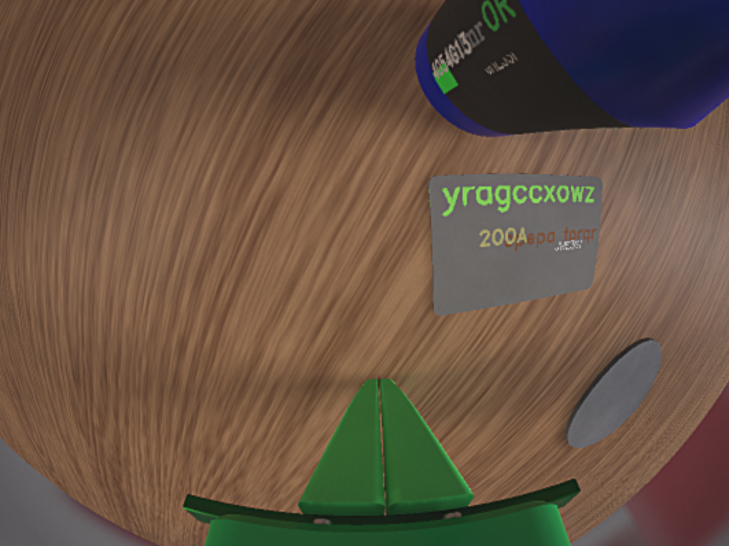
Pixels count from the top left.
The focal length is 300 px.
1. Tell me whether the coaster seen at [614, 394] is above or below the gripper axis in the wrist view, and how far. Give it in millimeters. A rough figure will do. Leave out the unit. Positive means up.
-42
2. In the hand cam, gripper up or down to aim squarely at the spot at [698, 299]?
up
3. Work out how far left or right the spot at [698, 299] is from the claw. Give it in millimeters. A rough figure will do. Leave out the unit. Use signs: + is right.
+274
